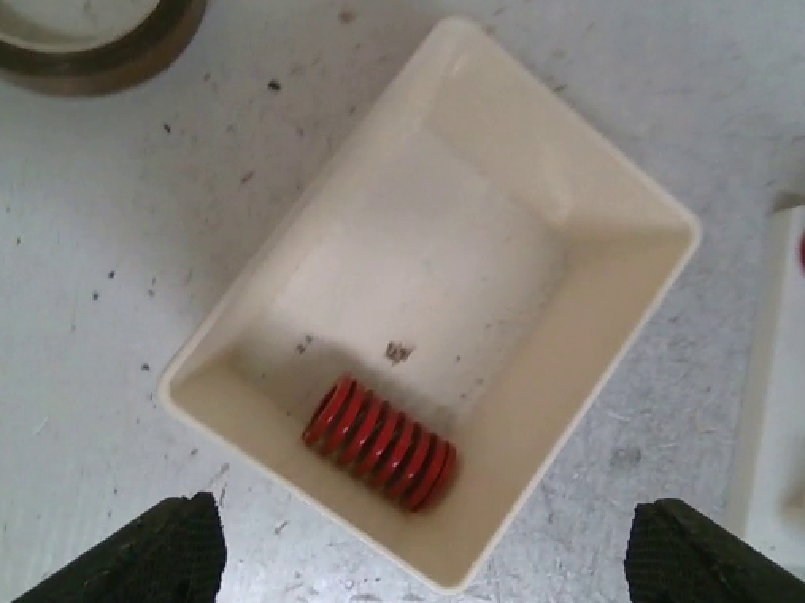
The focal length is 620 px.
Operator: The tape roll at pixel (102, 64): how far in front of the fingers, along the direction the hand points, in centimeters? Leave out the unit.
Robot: 15.6
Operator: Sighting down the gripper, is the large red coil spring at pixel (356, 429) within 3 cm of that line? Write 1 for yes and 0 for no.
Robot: 0
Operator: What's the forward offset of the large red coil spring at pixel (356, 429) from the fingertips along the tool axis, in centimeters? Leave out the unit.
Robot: 10.9
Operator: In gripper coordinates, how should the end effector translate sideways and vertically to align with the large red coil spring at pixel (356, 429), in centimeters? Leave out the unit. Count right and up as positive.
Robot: (-2.7, -5.9)
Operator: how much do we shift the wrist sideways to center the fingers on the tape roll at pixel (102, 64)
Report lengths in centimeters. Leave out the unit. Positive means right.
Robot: -11.5
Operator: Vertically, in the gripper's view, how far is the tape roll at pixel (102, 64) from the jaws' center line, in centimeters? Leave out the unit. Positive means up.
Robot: +5.9
